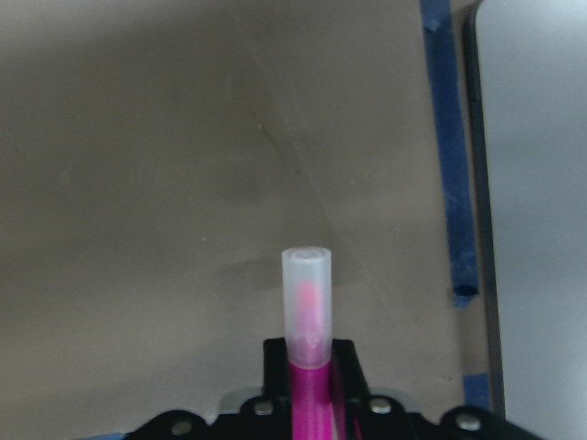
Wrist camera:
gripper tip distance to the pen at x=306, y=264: 4 cm
